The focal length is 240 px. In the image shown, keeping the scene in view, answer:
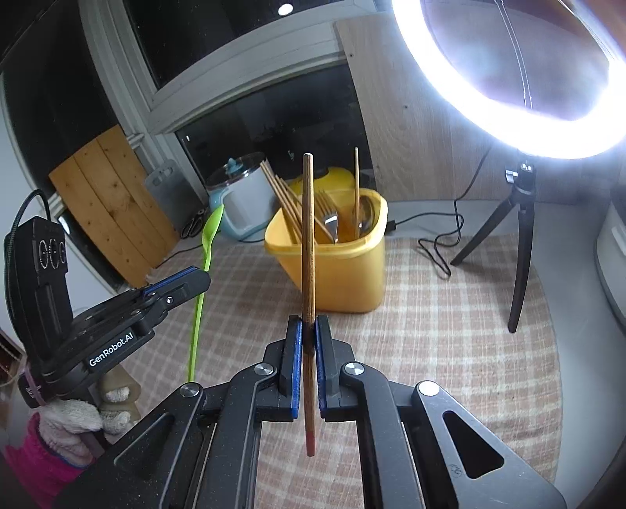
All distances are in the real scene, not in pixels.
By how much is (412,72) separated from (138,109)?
2.522ft

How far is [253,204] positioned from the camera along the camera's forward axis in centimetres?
52.7

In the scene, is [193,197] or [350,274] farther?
[193,197]

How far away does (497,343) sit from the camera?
0.740ft

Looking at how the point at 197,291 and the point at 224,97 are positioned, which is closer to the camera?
the point at 197,291

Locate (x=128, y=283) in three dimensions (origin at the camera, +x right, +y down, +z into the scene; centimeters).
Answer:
(-51.8, 6.8, 54.9)

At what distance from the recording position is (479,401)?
189 mm

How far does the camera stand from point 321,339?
3.89 inches

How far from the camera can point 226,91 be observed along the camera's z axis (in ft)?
1.49

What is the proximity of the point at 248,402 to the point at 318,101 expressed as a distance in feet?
1.98

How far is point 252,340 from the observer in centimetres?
35.7

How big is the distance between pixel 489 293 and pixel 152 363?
0.61 meters

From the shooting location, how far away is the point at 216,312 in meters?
0.42

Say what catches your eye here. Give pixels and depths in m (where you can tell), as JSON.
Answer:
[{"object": "brown wooden chopstick", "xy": [308, 243]}, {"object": "spoon", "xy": [207, 243], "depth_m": 0.178}]

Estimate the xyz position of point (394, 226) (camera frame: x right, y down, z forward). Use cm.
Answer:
(15.4, -6.1, 41.6)

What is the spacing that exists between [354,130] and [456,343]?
511mm

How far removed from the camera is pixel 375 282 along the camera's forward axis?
0.948ft
